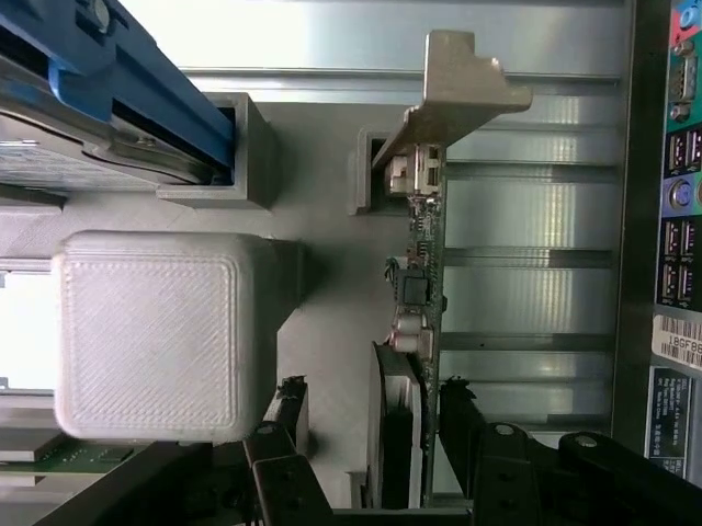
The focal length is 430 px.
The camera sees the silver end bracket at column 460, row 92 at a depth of 7.4 cm.
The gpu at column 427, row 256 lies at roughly 12.4 cm from the camera.
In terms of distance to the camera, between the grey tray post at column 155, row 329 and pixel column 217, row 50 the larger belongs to pixel column 217, row 50.
